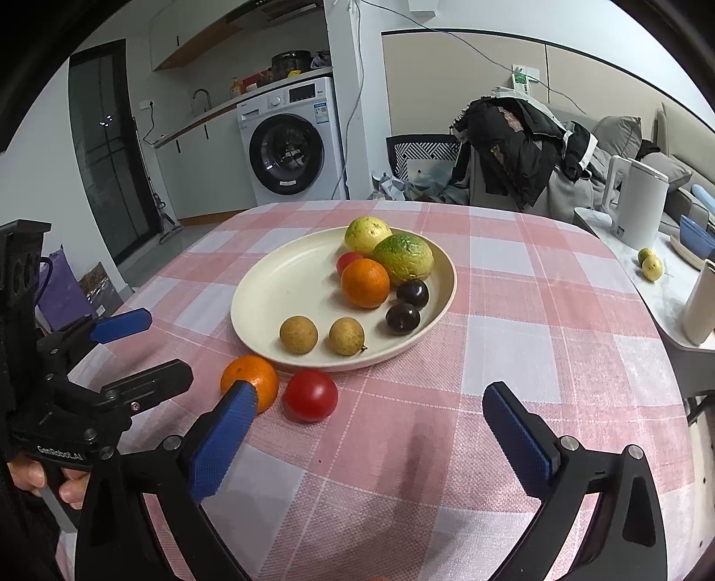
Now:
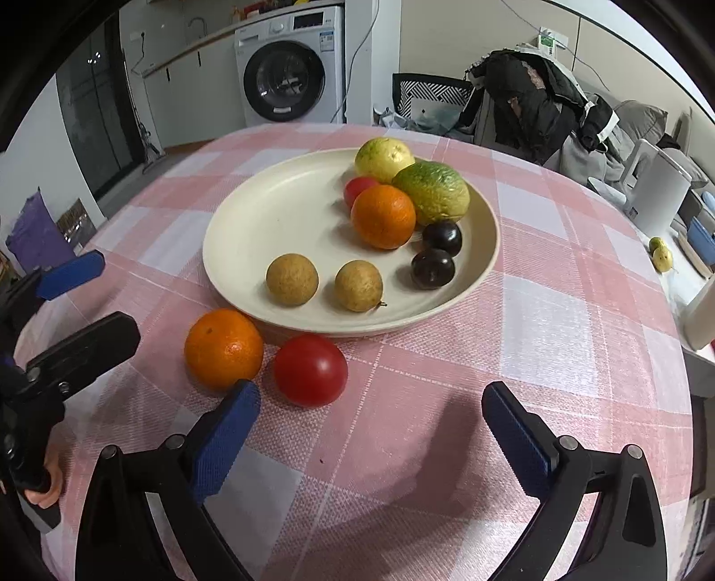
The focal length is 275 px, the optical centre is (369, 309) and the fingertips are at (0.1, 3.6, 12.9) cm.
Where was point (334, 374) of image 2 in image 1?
[328, 396]
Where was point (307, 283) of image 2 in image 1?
[309, 336]
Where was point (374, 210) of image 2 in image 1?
[355, 279]
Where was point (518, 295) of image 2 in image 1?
[481, 330]
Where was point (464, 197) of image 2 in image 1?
[426, 259]
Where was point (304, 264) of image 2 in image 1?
[306, 322]
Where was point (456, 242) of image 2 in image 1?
[422, 295]
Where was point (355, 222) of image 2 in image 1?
[344, 289]
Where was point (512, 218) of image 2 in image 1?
[481, 267]
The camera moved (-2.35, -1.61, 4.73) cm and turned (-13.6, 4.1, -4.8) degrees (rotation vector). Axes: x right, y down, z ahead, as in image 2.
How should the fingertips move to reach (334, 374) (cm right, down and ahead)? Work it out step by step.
Match in image 1: (328, 396)
Lens distortion: too large to triangulate
Depth ≈ 10.6 cm
Right of the camera = (x − centre x) × depth ÷ focal length = (334 − 369) × 10.6 ÷ 275 = -1.3 cm
Down from the camera = (y − centre y) × depth ÷ focal length = (374 − 309) × 10.6 ÷ 275 = 2.5 cm
Offset = (right, down, depth) − fingertips = (-1.3, 2.5, 10.6) − (0.1, 3.6, 12.9) = (-1.4, -1.1, -2.3) cm
Between the fingers? maybe
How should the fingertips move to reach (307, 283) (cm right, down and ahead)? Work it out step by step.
Match in image 1: (309, 336)
Lens distortion: small
With the camera's turn undone = (309, 336) rotated by (13.6, -4.1, 4.8) degrees = (288, 264)
Disparity in x = 288 − 307 = -19 px
Pixels from centre = 288 − 369 = -81 px
Depth = (focal length × move right − pixels from centre × move ahead) ÷ disparity = (275 × (-2.35) − (-81) × 4.73) ÷ (-19) = (-646.25 − (-383.13)) ÷ (-19) = -263.12 ÷ (-19) = 13.8 cm
Right of the camera = (x − centre x) × depth ÷ focal length = (307 − 369) × 13.8 ÷ 275 = -3.1 cm
Down from the camera = (y − centre y) × depth ÷ focal length = (283 − 309) × 13.8 ÷ 275 = -1.3 cm
Offset = (right, down, depth) − fingertips = (-3.1, -1.3, 13.8) − (0.1, 3.6, 12.9) = (-3.2, -4.9, 0.9) cm
Between the fingers? no
